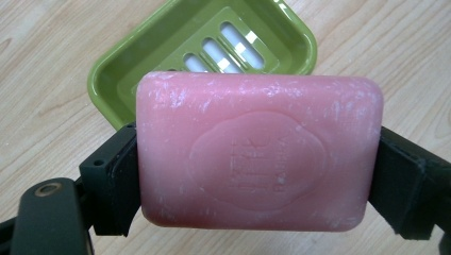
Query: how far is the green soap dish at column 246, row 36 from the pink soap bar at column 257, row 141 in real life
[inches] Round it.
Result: Measured point to point, the pink soap bar at column 257, row 141 and the green soap dish at column 246, row 36 are 5 in apart.
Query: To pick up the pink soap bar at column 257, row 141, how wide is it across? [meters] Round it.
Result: The pink soap bar at column 257, row 141 measures 0.05 m across.
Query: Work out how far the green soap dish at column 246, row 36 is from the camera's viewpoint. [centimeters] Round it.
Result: The green soap dish at column 246, row 36 appears at a camera distance of 16 cm.
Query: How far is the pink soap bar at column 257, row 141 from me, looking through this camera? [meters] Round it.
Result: The depth of the pink soap bar at column 257, row 141 is 0.07 m.
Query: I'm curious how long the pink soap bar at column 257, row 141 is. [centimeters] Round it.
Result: Along its longest axis, the pink soap bar at column 257, row 141 measures 7 cm.
